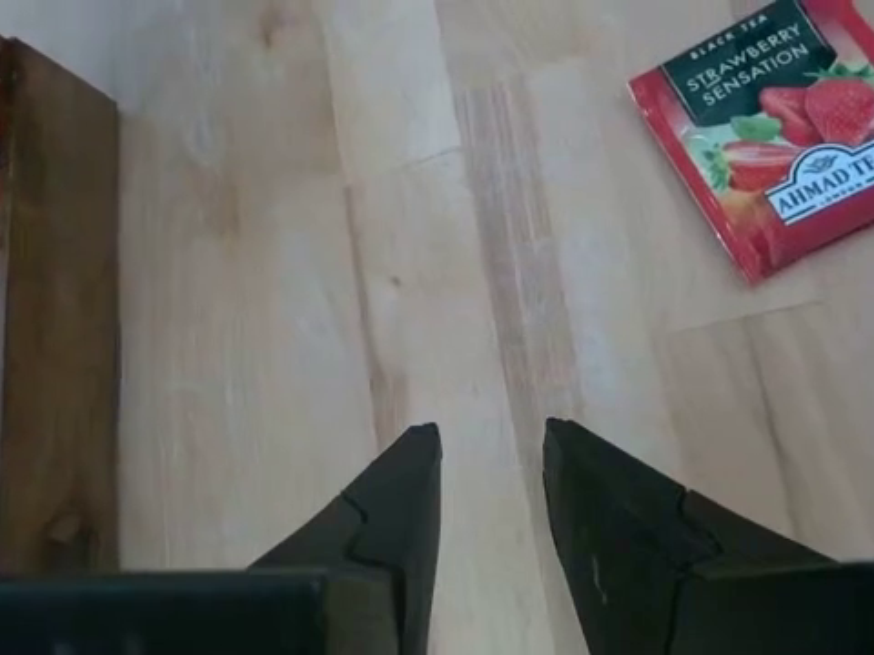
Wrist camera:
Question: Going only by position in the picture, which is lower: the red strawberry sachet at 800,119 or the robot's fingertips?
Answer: the robot's fingertips

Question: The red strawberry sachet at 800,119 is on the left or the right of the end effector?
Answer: right

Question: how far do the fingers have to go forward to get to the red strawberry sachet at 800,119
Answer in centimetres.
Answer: 8.4 centimetres

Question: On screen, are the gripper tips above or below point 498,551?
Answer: above

